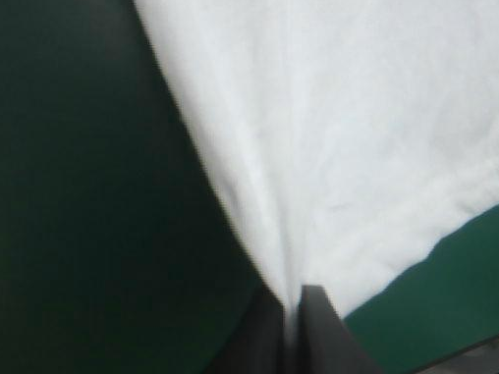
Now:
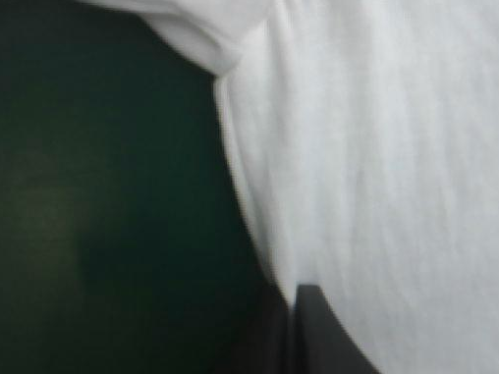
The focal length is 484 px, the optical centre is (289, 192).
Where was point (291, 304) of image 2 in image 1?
on the gripper
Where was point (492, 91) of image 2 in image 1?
out of view
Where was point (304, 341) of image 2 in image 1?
on the gripper
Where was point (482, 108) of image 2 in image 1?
out of view
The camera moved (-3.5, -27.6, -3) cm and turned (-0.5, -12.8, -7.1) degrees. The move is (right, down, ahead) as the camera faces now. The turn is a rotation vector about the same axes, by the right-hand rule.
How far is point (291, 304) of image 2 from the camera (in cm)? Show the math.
In image 1: it moves with the camera, so can't triangulate
Depth by eye ≈ 10.5 cm
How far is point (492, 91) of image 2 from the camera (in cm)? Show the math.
In image 1: out of view, so can't triangulate
Depth by eye ≈ 12.0 cm
